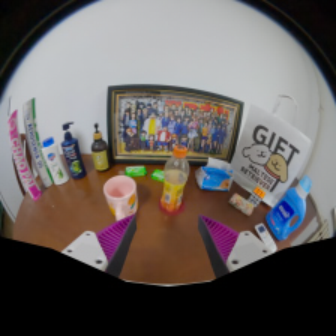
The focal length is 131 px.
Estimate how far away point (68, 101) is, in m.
0.457
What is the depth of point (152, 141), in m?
0.564
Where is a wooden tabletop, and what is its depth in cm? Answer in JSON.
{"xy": [75, 210], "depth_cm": 34.4}
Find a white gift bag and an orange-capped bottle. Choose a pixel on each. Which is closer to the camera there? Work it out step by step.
White gift bag: pixel (272, 150), depth ≈ 38.3 cm
Orange-capped bottle: pixel (176, 182), depth ≈ 32.2 cm
Compare the depths: 32.2 < 38.3
Closer to the camera: orange-capped bottle
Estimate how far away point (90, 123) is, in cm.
55.6
